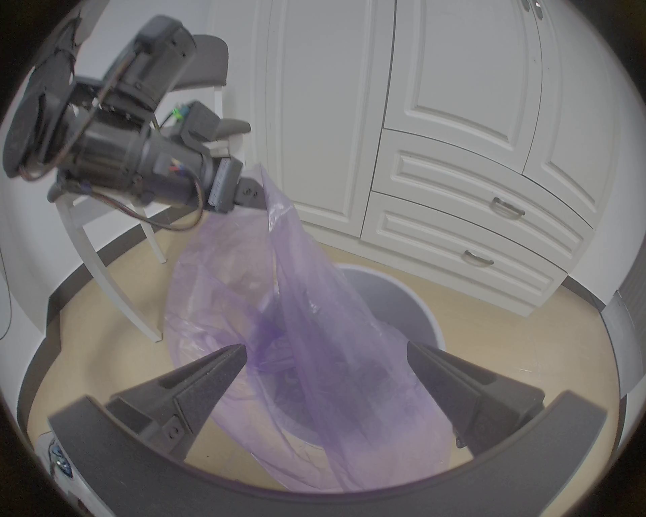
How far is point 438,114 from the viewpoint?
11.80 inches

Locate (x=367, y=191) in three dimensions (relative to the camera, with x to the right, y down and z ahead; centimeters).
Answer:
(13.7, -21.0, 50.7)

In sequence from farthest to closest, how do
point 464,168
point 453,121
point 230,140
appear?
point 464,168 > point 453,121 > point 230,140

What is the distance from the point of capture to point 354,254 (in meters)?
0.677

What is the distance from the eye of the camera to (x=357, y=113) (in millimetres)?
384

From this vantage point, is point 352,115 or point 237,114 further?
point 237,114

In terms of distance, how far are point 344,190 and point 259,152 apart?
14.54 inches

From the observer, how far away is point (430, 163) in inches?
14.96

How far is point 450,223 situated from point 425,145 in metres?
0.232

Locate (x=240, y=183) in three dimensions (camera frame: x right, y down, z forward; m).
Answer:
(-0.076, -0.069, 0.143)

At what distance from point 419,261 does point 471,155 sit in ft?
1.198

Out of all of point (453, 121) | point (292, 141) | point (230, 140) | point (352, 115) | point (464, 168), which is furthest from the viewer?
point (292, 141)

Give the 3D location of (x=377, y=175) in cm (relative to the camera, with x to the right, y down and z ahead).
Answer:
(15.8, -24.4, 46.4)

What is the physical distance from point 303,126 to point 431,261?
608 millimetres

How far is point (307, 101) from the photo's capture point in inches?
16.22

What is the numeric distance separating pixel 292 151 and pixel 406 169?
0.372m

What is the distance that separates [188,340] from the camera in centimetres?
34.6

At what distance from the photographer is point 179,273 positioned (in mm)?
508

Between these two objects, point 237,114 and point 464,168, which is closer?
point 464,168

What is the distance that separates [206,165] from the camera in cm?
12.4

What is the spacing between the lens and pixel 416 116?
1.076 ft

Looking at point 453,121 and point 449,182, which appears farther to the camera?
point 449,182

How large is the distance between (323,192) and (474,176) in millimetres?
457
